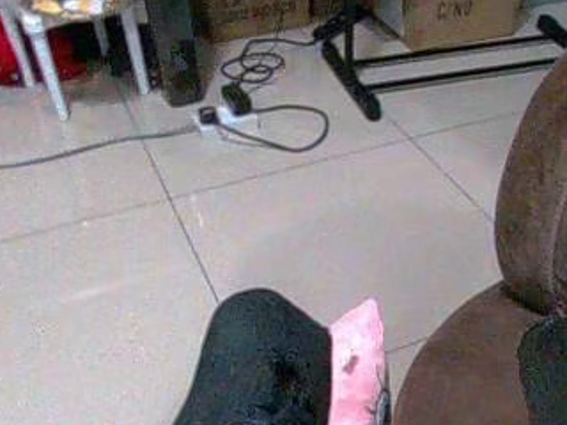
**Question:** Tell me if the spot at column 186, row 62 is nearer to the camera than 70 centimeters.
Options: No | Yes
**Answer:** No

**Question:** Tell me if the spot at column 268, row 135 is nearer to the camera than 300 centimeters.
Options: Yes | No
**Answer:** Yes

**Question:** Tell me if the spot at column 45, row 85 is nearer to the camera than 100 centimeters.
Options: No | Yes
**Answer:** No

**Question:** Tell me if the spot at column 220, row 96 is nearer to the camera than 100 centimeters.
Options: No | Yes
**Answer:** No

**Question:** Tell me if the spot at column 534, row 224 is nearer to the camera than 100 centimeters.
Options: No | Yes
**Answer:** Yes

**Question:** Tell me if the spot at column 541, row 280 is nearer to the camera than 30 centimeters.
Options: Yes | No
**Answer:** No

